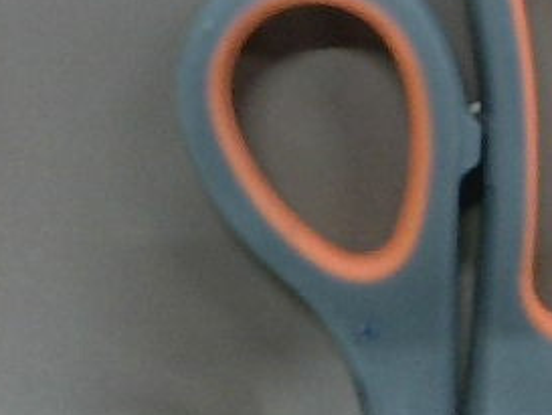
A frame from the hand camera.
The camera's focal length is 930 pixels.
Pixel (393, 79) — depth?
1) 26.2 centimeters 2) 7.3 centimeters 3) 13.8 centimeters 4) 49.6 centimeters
3)
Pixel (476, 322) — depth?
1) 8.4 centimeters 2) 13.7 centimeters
2)
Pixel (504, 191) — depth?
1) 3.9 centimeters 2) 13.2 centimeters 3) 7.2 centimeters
2)
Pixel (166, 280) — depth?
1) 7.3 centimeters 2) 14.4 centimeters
2)
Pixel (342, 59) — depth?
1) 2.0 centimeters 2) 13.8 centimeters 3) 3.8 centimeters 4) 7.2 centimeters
2)
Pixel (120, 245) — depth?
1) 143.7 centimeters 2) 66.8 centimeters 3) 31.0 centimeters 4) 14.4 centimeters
4)
